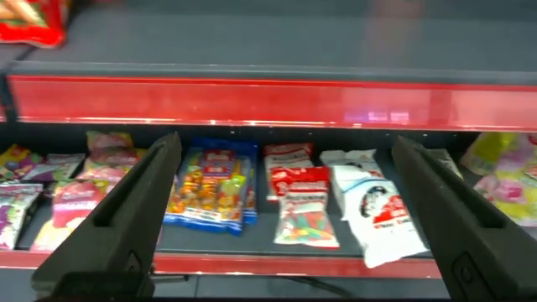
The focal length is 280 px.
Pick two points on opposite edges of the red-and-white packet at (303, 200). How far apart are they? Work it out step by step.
Actual size: about 14.1 cm
Edges: (302, 168), (306, 244)
Apparent size = sqrt((306 - 302)^2 + (244 - 168)^2) = 76 px
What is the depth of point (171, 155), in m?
0.12
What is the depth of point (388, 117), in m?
0.21
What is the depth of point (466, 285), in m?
0.08
